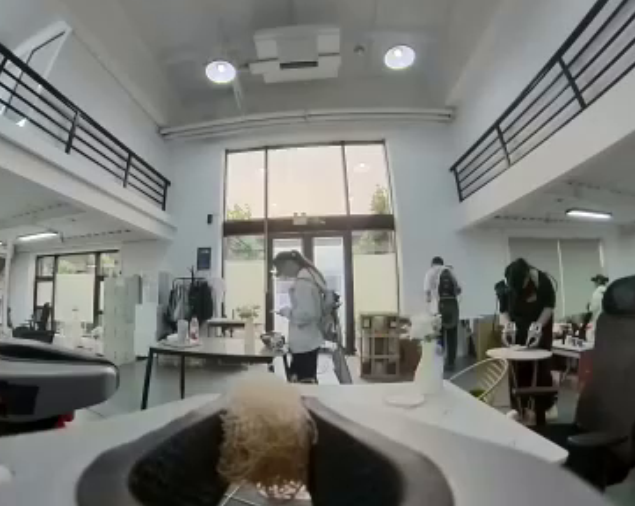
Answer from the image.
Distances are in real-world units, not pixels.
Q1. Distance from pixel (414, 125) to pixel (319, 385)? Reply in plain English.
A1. About 571 cm, straight-line.

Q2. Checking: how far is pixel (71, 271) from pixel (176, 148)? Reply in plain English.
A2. It comes to 385 cm.

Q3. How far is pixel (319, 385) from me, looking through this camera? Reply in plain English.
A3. I'd say 103 cm.

